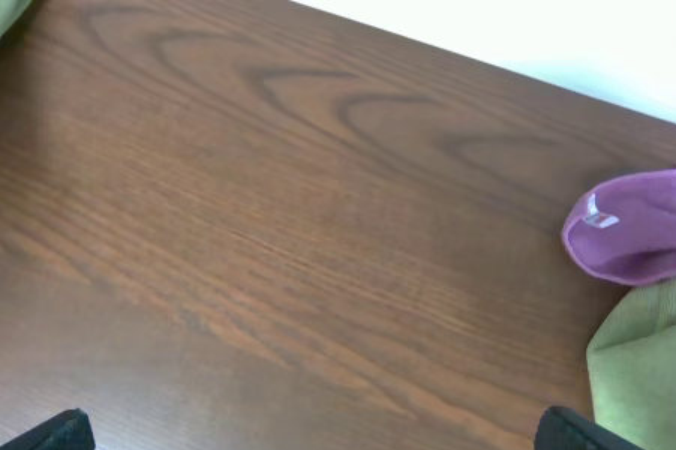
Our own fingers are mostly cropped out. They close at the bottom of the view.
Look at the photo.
<question>Determine if the white tag is positioned left of the end effector. (yes/no)</question>
<answer>No.</answer>
<question>After going 15 centimeters forward, am I still short of the white tag? (yes/no)</question>
<answer>Yes.</answer>
